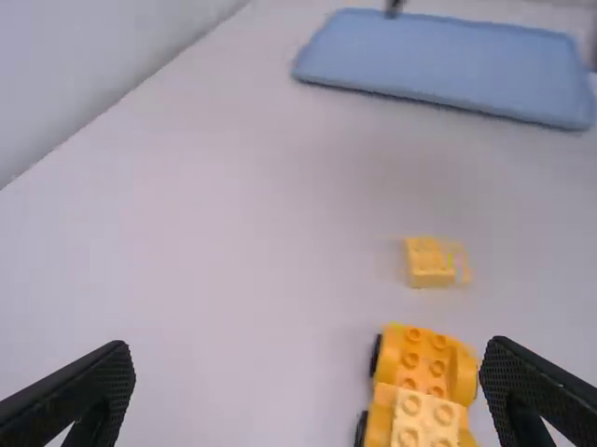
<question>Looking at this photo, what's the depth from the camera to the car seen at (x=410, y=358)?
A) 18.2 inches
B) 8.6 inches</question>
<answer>B</answer>
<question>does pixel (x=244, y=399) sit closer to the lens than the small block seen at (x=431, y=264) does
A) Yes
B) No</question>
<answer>A</answer>
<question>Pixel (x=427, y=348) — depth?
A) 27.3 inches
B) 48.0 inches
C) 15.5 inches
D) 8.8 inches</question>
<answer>D</answer>
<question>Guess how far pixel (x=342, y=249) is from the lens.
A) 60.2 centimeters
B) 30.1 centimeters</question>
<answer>B</answer>
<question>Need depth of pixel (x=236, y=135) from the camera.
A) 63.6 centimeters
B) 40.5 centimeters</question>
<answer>B</answer>
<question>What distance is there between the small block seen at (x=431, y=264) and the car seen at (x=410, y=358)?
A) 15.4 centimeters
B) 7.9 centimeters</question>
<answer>B</answer>
